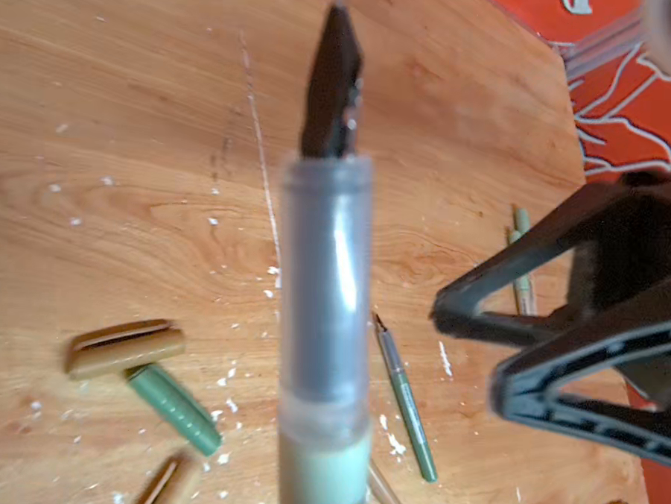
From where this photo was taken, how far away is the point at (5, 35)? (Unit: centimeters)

approximately 24.8 centimeters

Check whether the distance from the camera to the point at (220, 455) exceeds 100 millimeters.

yes

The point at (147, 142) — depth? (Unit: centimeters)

approximately 28.8 centimeters

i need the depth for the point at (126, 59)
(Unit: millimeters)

approximately 291 millimeters

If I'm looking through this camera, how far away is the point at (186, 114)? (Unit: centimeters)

approximately 31.1 centimeters

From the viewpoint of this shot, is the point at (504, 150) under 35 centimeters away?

no

